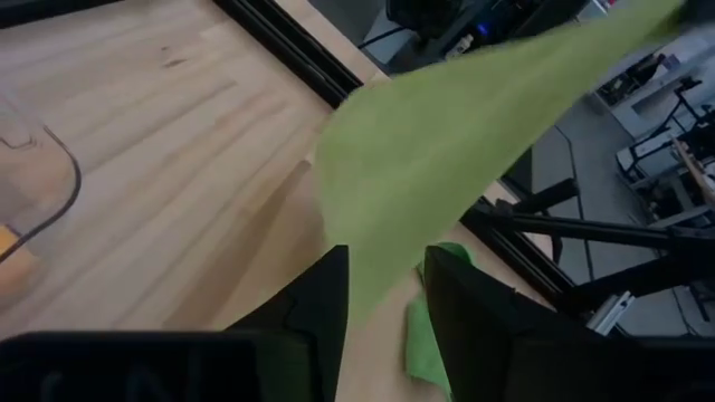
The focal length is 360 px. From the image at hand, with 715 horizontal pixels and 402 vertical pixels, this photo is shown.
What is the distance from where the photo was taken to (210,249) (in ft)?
0.995

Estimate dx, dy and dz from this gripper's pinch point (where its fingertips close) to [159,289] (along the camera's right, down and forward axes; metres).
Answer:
(-0.159, 0.044, 0.156)

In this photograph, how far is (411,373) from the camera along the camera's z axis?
1.127 ft

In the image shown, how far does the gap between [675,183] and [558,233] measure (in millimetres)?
5118

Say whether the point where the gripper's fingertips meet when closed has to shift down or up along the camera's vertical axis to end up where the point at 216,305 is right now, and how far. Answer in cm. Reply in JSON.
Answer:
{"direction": "down", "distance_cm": 6.0}

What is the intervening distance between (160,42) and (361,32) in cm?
261.6

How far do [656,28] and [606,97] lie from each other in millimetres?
6695

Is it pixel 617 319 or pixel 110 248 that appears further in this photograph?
pixel 617 319

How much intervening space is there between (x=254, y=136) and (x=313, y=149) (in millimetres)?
76

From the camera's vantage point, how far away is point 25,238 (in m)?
0.233

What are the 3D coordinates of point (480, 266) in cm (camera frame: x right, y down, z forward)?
(17.9, 9.1, 53.6)

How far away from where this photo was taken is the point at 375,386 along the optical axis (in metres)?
0.334

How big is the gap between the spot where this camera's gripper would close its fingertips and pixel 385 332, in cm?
28.5

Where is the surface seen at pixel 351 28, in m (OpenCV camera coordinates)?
(-0.064, -1.307, 2.664)

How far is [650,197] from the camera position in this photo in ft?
14.565

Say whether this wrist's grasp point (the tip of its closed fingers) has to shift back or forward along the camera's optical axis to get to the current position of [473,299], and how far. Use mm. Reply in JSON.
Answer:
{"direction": "back", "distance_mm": 37}

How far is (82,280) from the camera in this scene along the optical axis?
0.240m

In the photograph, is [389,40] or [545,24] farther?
[389,40]

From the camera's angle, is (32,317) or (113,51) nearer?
(32,317)

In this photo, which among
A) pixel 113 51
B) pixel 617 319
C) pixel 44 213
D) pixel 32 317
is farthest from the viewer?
pixel 617 319

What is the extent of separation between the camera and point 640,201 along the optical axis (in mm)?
4644

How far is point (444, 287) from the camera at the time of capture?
89mm

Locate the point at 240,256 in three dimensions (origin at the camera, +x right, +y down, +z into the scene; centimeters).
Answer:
(-10.5, 4.5, 31.7)

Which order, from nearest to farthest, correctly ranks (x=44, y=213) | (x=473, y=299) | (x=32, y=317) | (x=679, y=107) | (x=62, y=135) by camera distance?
(x=473, y=299), (x=32, y=317), (x=44, y=213), (x=62, y=135), (x=679, y=107)

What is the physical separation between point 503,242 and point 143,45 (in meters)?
0.542

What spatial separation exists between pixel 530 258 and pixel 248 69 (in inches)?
20.29

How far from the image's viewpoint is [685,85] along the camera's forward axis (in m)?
4.717
